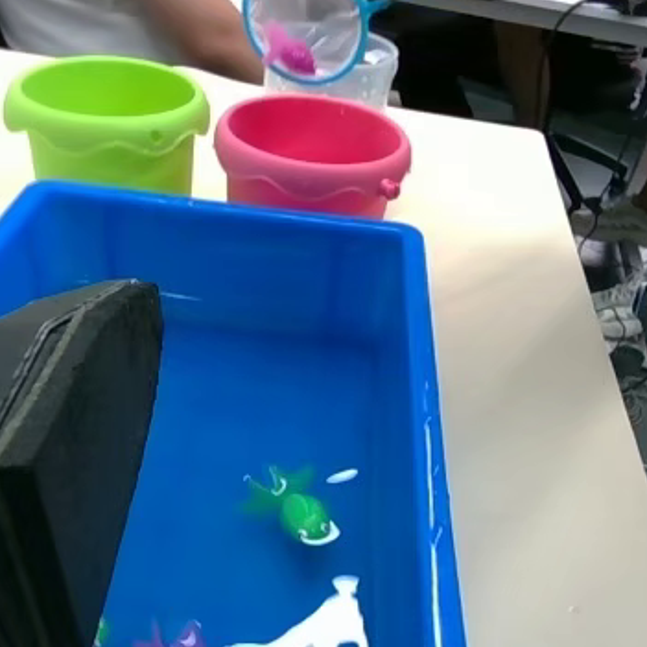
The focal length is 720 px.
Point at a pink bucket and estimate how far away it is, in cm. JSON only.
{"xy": [310, 137], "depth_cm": 44.2}
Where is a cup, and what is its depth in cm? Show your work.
Pixel: (131, 142)
Edges: (4, 108), (203, 132)
Span in the image = sqrt((203 - 4)^2 + (132 - 108)^2) = 200 px
Actual span: about 10.5 cm
Distance from the camera = focal length * actual span / span in the image = 720 * 10.5 / 200 = 37.8 cm
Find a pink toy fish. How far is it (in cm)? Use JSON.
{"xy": [290, 54], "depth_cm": 46.4}
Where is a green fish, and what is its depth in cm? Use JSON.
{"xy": [303, 515], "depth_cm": 25.8}
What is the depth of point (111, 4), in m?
0.872
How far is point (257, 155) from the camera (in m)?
0.359
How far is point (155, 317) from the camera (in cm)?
9.5
